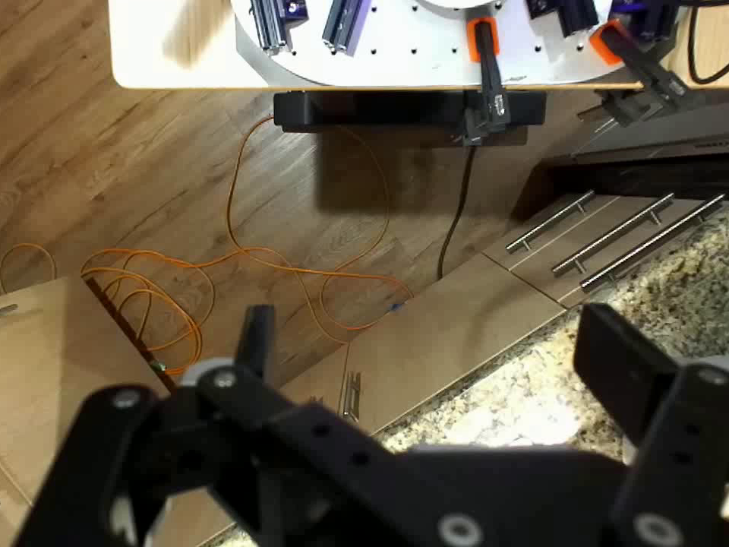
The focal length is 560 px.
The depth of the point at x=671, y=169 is 875 mm.
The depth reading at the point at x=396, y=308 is 1548 mm.
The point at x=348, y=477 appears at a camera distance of 81 mm.
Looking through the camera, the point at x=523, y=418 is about 690 mm away.
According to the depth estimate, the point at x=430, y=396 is 740 mm from the camera.
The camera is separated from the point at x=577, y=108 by 1467 mm.
